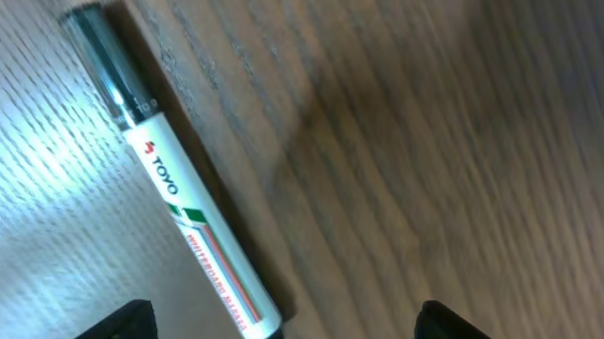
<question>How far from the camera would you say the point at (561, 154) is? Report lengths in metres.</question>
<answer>0.160 metres</answer>
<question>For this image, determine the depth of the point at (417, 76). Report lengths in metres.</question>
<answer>0.146 metres</answer>
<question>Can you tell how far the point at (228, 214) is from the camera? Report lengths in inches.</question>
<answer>6.1 inches</answer>
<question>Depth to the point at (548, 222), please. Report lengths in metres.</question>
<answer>0.168 metres</answer>
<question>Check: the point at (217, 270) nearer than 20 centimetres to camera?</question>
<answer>yes</answer>
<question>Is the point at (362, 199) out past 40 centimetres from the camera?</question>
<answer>no</answer>
